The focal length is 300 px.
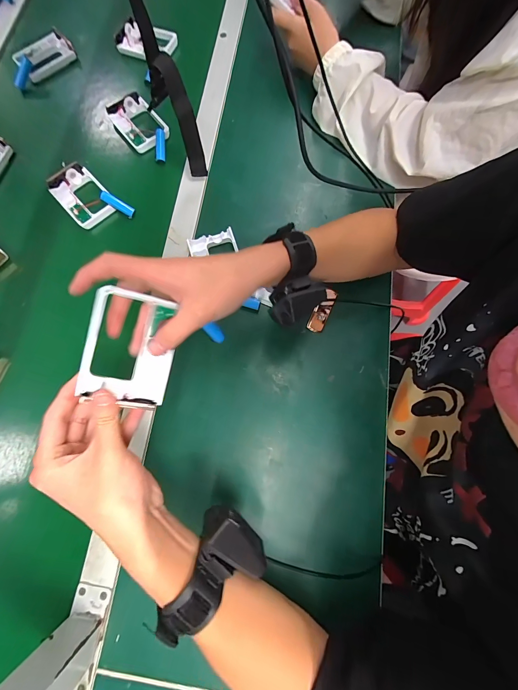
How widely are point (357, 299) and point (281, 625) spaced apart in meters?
0.348

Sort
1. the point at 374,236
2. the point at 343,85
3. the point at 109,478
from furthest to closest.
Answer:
1. the point at 343,85
2. the point at 374,236
3. the point at 109,478

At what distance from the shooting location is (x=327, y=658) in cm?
23.9

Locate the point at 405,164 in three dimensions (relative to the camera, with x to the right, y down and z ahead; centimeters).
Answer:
(20.8, -25.6, 42.0)

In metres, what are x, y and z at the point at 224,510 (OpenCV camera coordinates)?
(-0.029, 0.140, 0.251)

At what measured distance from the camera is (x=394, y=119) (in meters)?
0.414

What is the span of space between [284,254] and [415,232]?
15.9cm

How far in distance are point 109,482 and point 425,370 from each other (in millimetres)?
295

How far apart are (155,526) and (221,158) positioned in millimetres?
536

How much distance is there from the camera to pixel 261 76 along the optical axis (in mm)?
456

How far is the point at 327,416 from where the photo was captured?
1.283ft

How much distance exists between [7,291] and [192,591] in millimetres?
468

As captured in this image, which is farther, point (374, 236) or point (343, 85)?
point (343, 85)

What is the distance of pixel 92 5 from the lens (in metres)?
0.929

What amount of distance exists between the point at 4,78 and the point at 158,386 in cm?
71.6

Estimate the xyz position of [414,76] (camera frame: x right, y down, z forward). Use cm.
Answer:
(31.8, -54.9, 60.6)

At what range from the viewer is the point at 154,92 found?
0.375m

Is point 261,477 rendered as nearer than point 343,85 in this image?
Yes

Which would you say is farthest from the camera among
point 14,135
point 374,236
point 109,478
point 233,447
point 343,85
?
point 14,135

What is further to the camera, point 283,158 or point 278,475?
point 283,158

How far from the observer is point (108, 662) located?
32.1 cm

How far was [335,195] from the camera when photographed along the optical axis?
45.0cm

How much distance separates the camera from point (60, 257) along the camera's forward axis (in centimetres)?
45.3
